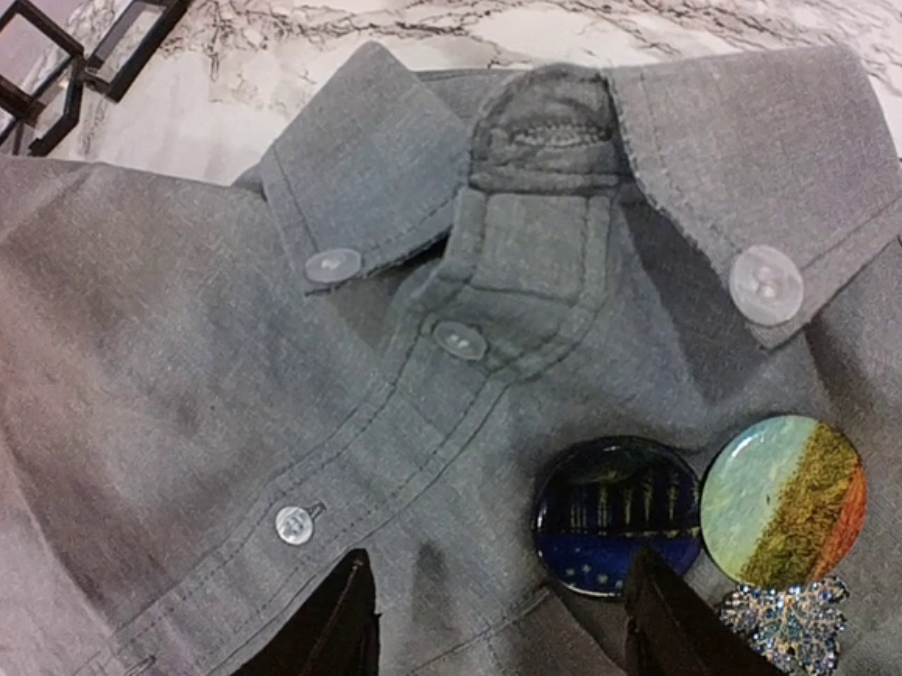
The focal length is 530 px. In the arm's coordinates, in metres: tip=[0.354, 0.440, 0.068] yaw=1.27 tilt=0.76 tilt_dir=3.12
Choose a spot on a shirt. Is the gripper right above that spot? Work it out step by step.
Shirt: pixel (471, 271)
Where the gripper would land: (531, 547)
Error right in the picture ≈ 0.002 m
Error up in the picture ≈ 0.053 m
Picture right, in the arm's axes = (cos(yaw), sin(yaw)) = (cos(1.27), sin(1.27)) = (0.296, 0.955)
Picture up, in the arm's axes = (-sin(yaw), cos(yaw)) = (-0.955, 0.296)
Move = error right × picture right + error up × picture up = 0.002 × (0.296, 0.955) + 0.053 × (-0.955, 0.296) = (-0.050, 0.018) m
New position = tip + move = (0.354, 0.440) + (-0.050, 0.018) = (0.304, 0.458) m
Distance to move = √((-0.050)² + 0.018²) = 0.053 m
Lined up (within 0.02 m)? 0.053 ≥ 0.02, so no
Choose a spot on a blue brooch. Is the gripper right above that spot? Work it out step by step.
Blue brooch: pixel (793, 625)
Where the gripper would land: (531, 547)
Error right in the picture ≈ 0.067 m
Error up in the picture ≈ -0.027 m
Picture right, in the arm's axes = (cos(yaw), sin(yaw)) = (cos(1.27), sin(1.27)) = (0.296, 0.955)
Picture up, in the arm's axes = (-sin(yaw), cos(yaw)) = (-0.955, 0.296)
Move = error right × picture right + error up × picture up = 0.067 × (0.296, 0.955) + (-0.027) × (-0.955, 0.296) = (0.046, 0.056) m
New position = tip + move = (0.354, 0.440) + (0.046, 0.056) = (0.400, 0.496) m
Distance to move = √(0.046² + 0.056²) = 0.072 m
Lined up (within 0.02 m)? 0.072 ≥ 0.02, so no
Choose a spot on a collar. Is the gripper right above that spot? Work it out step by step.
Collar: pixel (756, 147)
Where the gripper would land: (531, 547)
Error right in the picture ≈ 0.053 m
Error up in the picture ≈ 0.071 m
Picture right, in the arm's axes = (cos(yaw), sin(yaw)) = (cos(1.27), sin(1.27)) = (0.296, 0.955)
Picture up, in the arm's axes = (-sin(yaw), cos(yaw)) = (-0.955, 0.296)
Move = error right × picture right + error up × picture up = 0.053 × (0.296, 0.955) + 0.071 × (-0.955, 0.296) = (-0.052, 0.072) m
New position = tip + move = (0.354, 0.440) + (-0.052, 0.072) = (0.302, 0.512) m
Distance to move = √((-0.052)² + 0.072²) = 0.089 m
Lined up (within 0.02 m)? 0.089 ≥ 0.02, so no
